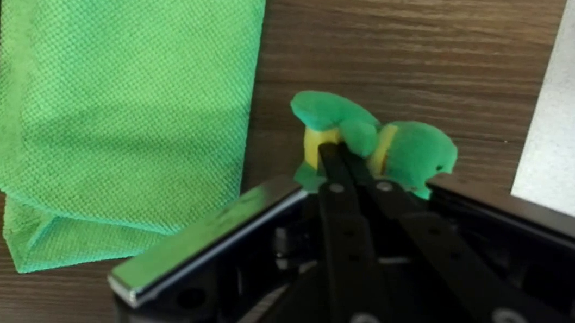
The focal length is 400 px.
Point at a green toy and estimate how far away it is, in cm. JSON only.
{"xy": [408, 151], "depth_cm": 14.8}
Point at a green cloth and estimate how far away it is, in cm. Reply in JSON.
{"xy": [109, 112], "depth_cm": 17.1}
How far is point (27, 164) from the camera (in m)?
0.167
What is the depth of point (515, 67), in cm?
18.1
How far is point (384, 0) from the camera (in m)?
0.173
